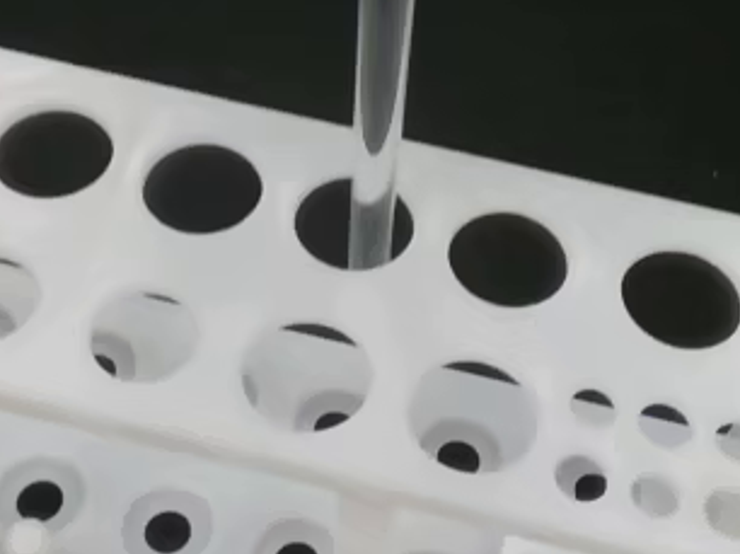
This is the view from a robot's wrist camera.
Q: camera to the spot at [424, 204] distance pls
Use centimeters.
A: Its depth is about 26.8cm.
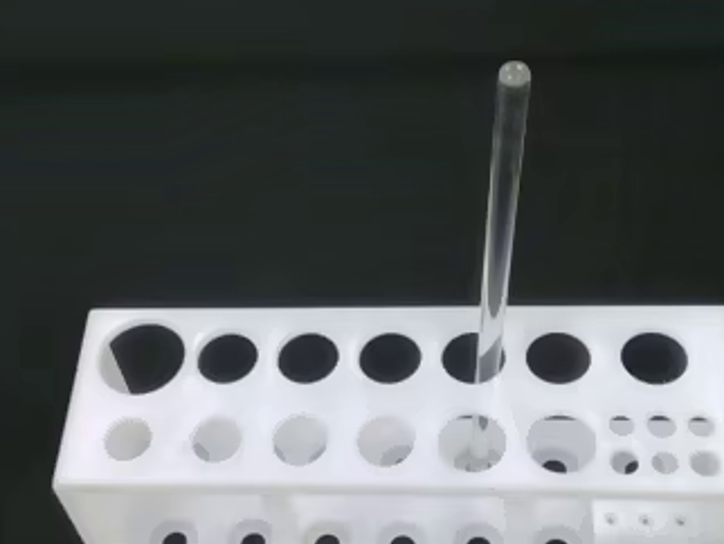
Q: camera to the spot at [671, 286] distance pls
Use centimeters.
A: Its depth is about 58.6cm.
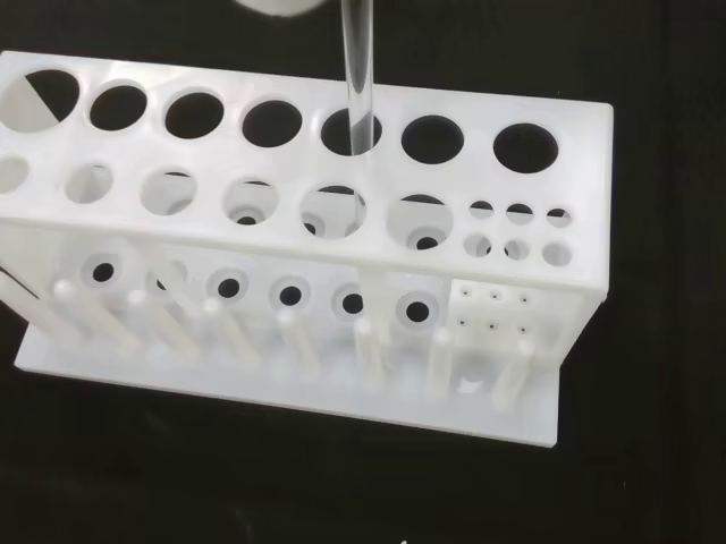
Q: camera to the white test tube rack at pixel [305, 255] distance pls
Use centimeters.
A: Its depth is about 22.3cm.
